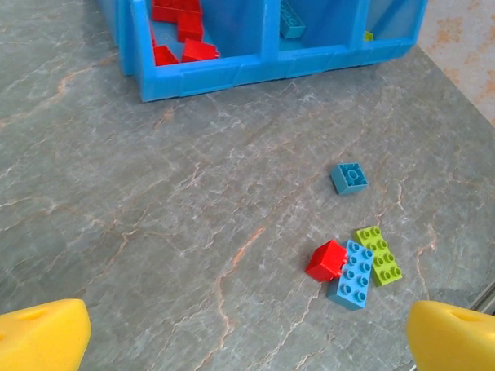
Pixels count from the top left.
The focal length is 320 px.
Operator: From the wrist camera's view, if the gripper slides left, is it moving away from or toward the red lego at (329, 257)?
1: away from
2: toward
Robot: 1: away from
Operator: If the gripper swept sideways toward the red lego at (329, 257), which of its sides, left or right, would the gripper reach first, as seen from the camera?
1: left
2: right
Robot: 1: left
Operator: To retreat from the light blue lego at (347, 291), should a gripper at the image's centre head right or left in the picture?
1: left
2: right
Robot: 1: left
